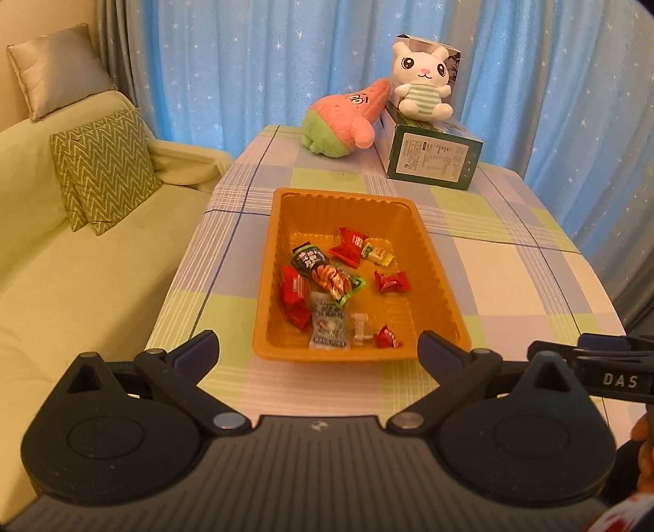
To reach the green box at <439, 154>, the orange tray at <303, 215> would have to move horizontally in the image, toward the right.
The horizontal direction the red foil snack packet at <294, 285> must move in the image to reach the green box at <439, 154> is right.
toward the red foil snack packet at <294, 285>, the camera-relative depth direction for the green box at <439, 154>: closer
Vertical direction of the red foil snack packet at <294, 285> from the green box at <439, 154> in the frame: down
